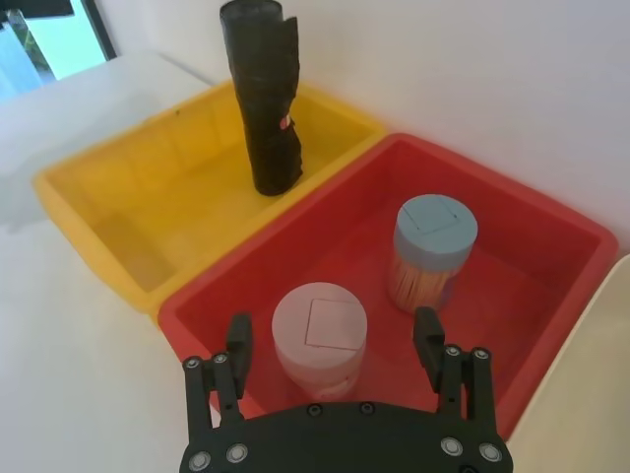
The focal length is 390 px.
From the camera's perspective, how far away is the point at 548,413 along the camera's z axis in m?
0.242

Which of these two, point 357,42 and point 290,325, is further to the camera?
point 357,42

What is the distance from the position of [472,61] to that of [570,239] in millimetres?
138

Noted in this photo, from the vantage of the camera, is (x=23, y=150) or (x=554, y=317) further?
(x=23, y=150)

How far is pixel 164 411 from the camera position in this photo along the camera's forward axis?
0.838ft

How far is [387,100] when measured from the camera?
0.337 m

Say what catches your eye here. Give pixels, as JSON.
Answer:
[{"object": "bright window", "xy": [54, 34]}]

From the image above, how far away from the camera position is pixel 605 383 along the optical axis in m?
0.252

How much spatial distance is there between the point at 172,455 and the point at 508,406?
196 millimetres

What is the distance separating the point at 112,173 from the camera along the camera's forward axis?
13.67 inches

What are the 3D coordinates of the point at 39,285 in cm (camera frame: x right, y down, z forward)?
(-23.4, 4.1, 32.8)

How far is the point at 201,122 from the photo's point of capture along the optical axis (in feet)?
1.261

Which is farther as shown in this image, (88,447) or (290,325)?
(88,447)

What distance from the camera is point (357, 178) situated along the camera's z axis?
30.3 cm

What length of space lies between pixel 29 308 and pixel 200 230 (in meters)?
0.150

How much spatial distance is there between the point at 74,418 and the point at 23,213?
0.765ft

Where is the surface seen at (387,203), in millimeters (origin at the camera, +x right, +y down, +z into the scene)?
(68, -31, 357)

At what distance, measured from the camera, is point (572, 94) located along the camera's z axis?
0.225 metres
